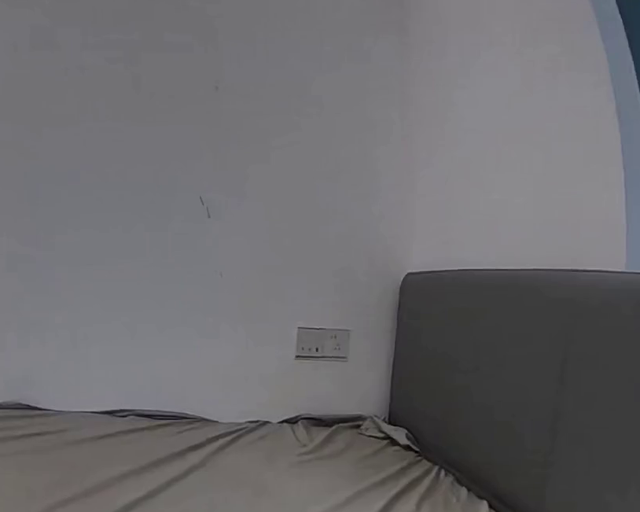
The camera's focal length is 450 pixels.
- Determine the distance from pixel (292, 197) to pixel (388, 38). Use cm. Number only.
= 73
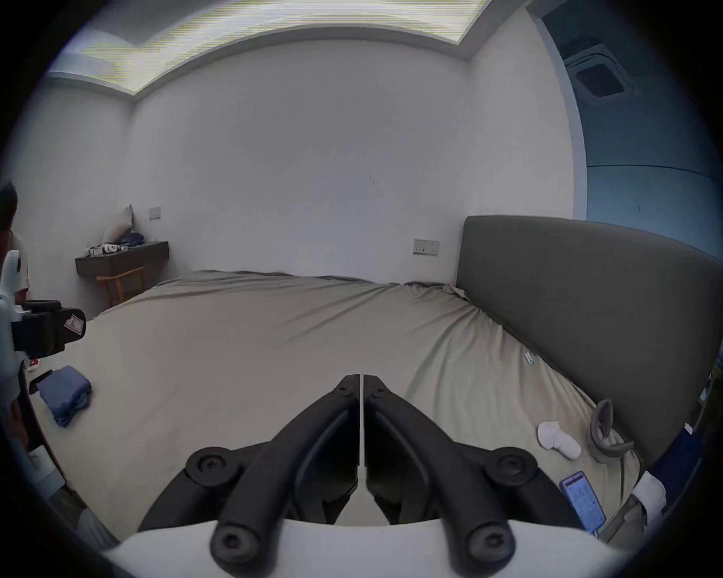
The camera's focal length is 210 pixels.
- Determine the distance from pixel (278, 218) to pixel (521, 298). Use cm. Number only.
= 141
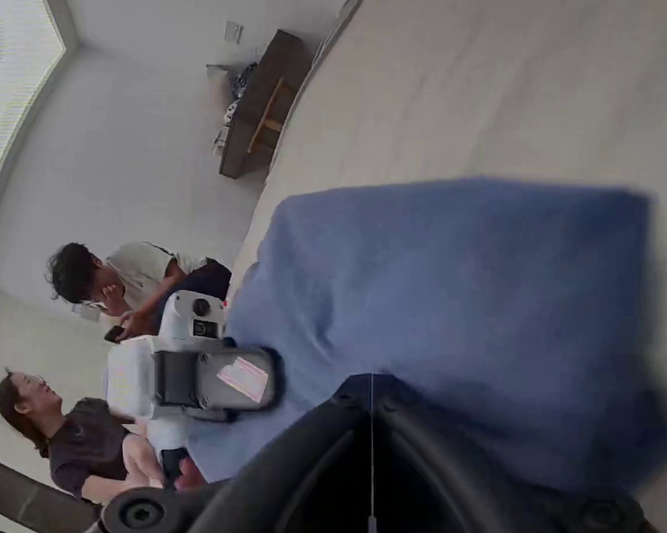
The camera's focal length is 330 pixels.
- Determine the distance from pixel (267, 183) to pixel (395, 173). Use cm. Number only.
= 90
